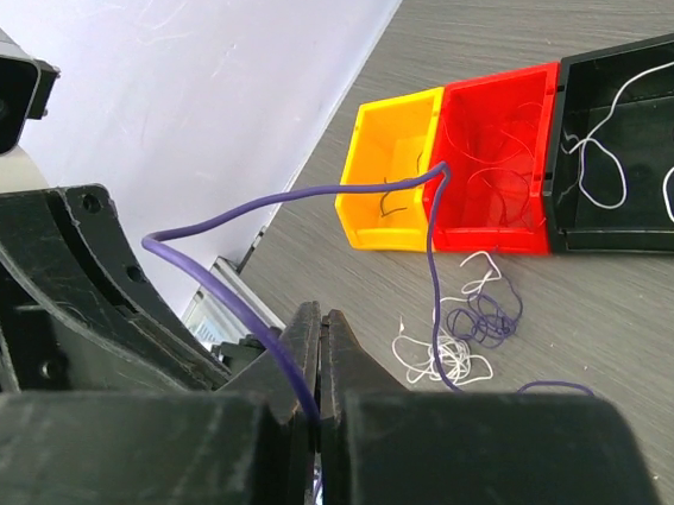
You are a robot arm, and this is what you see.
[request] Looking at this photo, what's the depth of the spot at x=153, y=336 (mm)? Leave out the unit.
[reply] 155
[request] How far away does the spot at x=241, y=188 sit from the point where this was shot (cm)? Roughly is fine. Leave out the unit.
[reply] 79
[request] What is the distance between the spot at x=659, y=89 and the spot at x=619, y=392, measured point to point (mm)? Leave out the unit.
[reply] 279
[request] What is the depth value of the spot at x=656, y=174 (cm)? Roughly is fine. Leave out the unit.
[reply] 43
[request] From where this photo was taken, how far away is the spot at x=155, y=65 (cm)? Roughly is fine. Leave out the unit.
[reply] 63
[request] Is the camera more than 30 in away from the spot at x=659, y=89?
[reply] no
